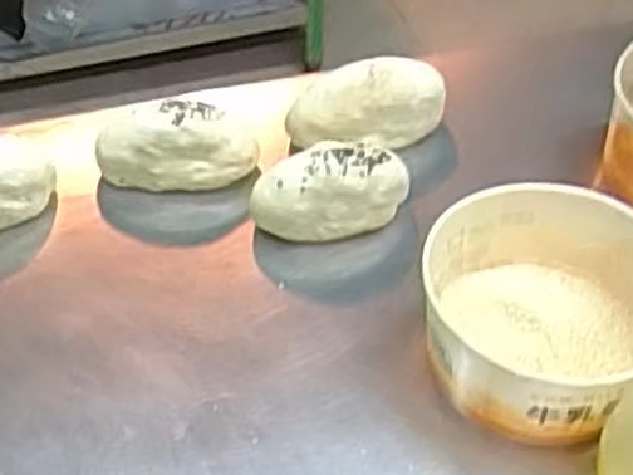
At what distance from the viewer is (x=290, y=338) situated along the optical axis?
21.86 inches

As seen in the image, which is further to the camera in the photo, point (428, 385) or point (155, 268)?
point (155, 268)

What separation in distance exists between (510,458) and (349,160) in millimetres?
194

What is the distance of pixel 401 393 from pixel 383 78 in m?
0.211

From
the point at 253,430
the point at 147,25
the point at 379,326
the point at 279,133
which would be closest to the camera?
the point at 253,430

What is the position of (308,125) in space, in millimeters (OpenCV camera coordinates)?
(-5, -73, 633)

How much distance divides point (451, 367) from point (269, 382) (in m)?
0.102

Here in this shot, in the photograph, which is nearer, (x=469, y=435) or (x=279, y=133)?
(x=469, y=435)

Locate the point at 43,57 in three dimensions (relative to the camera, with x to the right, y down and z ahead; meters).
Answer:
(-0.546, -0.361, 1.927)

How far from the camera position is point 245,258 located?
1.945 feet

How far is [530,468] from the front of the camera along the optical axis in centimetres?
50.4

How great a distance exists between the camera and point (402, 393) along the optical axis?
53.0cm

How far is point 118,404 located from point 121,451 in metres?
0.031

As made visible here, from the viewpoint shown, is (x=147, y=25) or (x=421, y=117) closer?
(x=421, y=117)

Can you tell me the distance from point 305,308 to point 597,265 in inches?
6.66

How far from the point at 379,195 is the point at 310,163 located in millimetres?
50

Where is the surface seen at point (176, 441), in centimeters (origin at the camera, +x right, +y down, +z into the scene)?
(-7.3, 10.6, 50.2)

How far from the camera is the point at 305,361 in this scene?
54.4 cm

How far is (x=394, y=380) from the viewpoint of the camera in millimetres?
538

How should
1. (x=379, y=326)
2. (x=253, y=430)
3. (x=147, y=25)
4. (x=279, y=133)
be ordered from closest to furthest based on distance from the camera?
(x=253, y=430)
(x=379, y=326)
(x=279, y=133)
(x=147, y=25)

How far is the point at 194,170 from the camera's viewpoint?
0.620 m

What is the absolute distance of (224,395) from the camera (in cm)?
52.2

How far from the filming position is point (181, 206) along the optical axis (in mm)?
644
